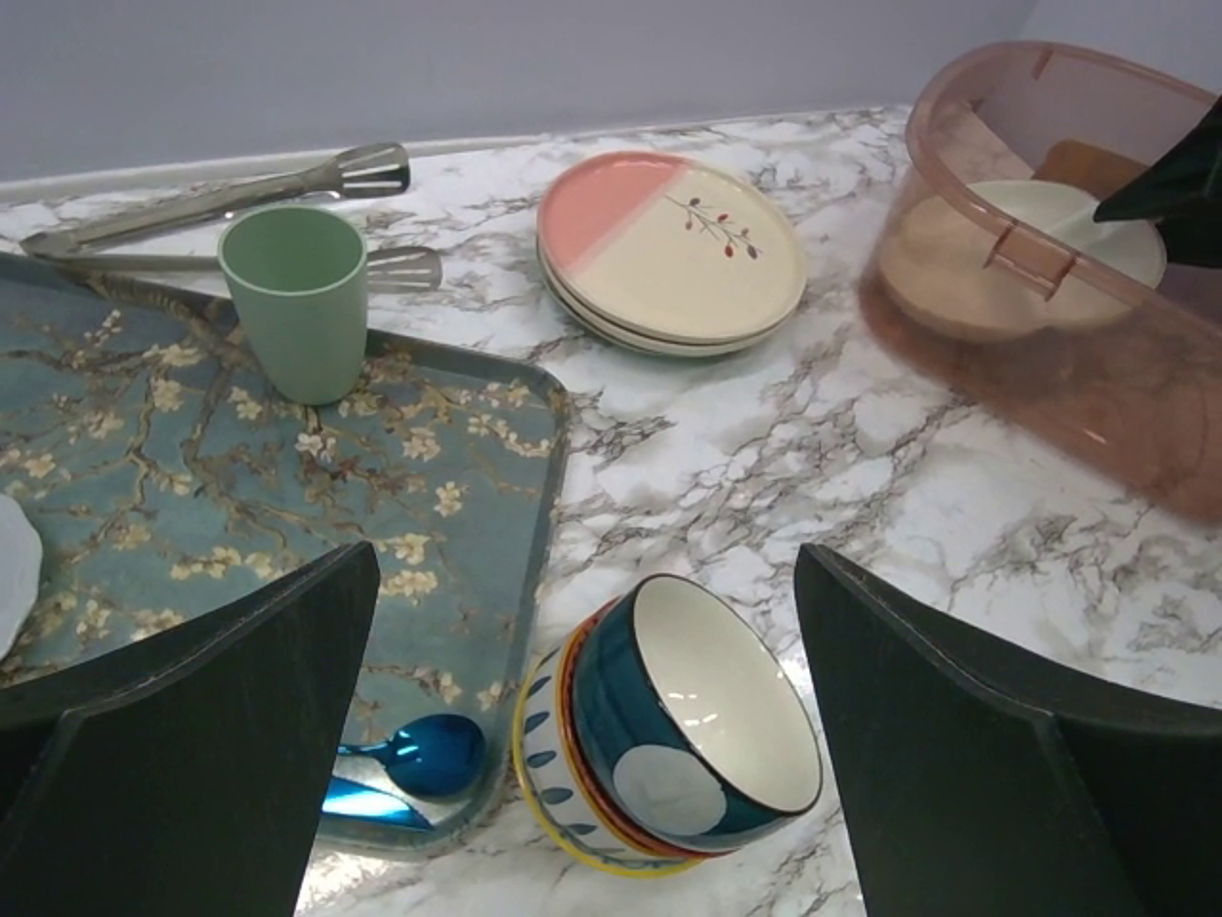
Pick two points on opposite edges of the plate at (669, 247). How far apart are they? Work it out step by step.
Real size ≈ 20.7 cm
Edge pixels: (541, 202), (800, 295)
Apparent size = √((800 - 541)² + (295 - 202)²) = 275 px
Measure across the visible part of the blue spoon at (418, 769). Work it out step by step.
Real size ≈ 3.6 cm
Edge pixels: (404, 726), (429, 798)
Apparent size = √((429 - 404)² + (798 - 726)²) = 76 px
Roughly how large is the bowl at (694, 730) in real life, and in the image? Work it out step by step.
Real size ≈ 10.2 cm
Edge pixels: (615, 604), (758, 837)
Apparent size = √((758 - 615)² + (837 - 604)²) = 273 px
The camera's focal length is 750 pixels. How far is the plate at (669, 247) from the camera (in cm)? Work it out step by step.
Distance from the camera = focal length × real size / apparent size = 750 × 20.7 / 275 = 56.5 cm
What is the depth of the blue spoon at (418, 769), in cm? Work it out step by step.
Distance from the camera = focal length × real size / apparent size = 750 × 3.6 / 76 = 35.5 cm
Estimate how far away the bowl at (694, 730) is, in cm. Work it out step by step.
Distance from the camera = focal length × real size / apparent size = 750 × 10.2 / 273 = 28.0 cm
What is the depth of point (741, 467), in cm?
52.2
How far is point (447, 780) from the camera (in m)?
0.356
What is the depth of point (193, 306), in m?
0.505
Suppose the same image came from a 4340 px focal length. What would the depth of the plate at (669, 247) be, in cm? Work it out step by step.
Distance from the camera = focal length × real size / apparent size = 4340 × 20.7 / 275 = 326.7 cm
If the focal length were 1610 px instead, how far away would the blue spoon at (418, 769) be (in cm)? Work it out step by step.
Distance from the camera = focal length × real size / apparent size = 1610 × 3.6 / 76 = 76.3 cm
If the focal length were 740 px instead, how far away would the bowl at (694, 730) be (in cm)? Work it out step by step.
Distance from the camera = focal length × real size / apparent size = 740 × 10.2 / 273 = 27.6 cm
